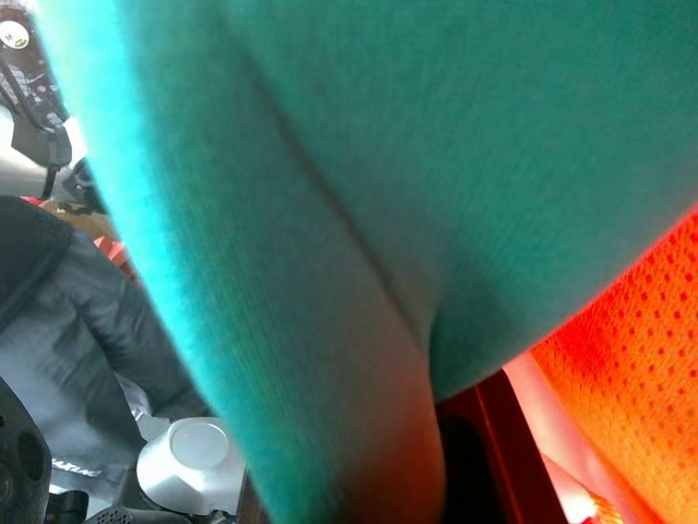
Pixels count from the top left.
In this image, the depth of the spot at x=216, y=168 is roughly 0.048 m.
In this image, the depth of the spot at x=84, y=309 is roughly 0.642 m.
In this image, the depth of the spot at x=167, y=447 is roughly 0.352 m.
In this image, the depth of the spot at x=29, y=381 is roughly 0.569 m.
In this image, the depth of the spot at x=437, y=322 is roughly 0.063 m.
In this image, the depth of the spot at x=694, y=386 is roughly 0.155 m.
